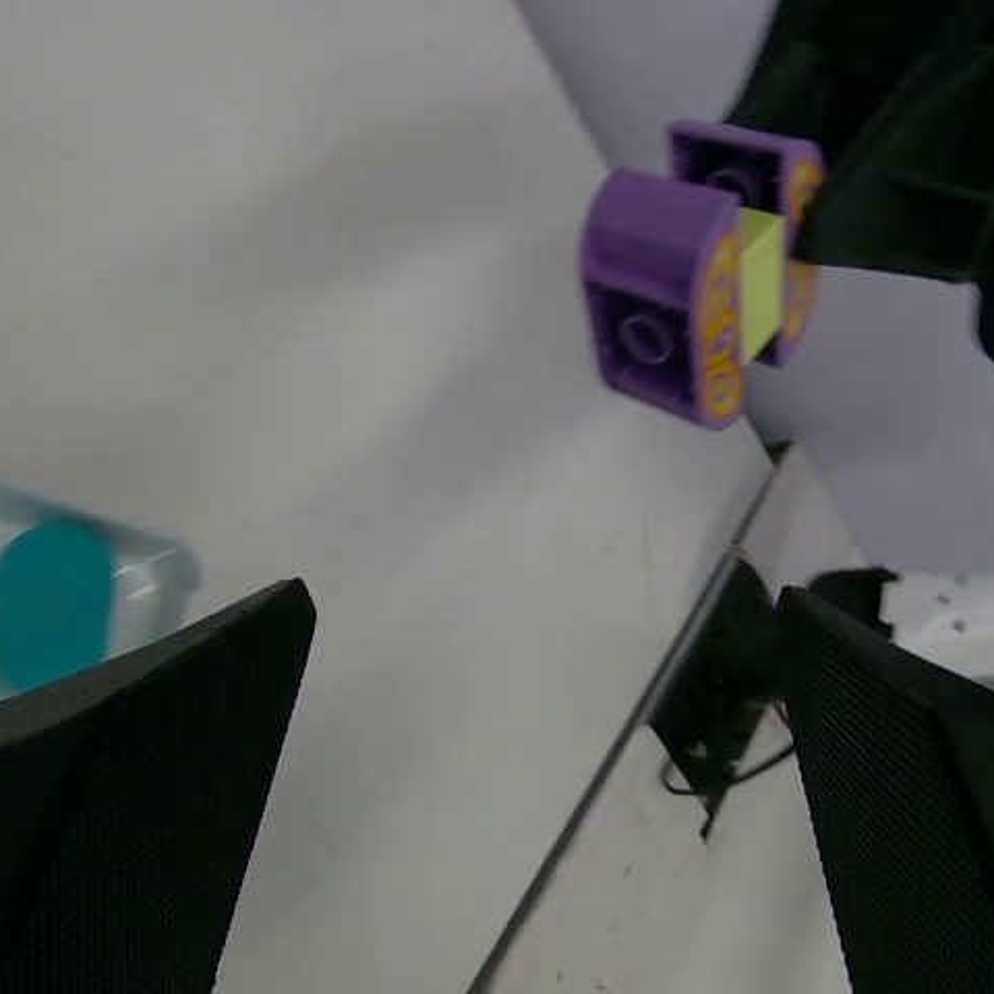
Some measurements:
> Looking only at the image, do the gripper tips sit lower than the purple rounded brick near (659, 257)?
yes
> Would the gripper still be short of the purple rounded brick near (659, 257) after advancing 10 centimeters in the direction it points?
no
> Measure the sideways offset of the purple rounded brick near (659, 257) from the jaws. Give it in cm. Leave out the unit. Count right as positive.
2.4
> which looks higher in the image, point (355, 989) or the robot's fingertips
the robot's fingertips
